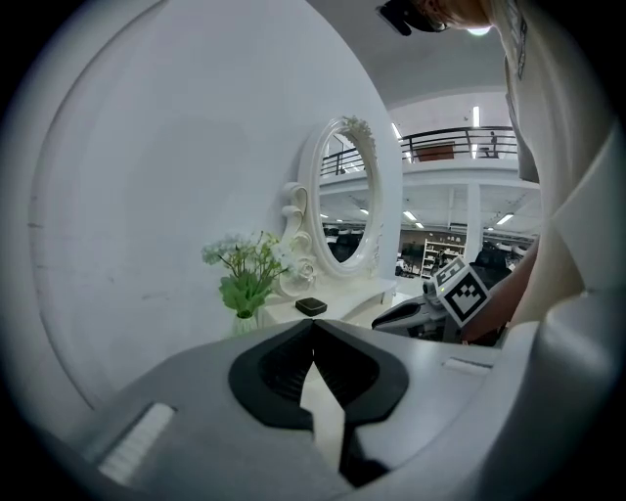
Which is closer: the surface at (214, 302), the surface at (295, 174)? Answer in JSON.
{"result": "surface at (214, 302)"}
How much distance separates the camera from the surface at (405, 242)? In cm, please. Answer in JSON.
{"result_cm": 562.4}
The surface at (211, 182) vs the surface at (303, 278), which is nearer the lens? Answer in JSON.
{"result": "surface at (211, 182)"}
is the surface at (401, 205) closer than 200 cm to the camera
Answer in JSON.
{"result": true}
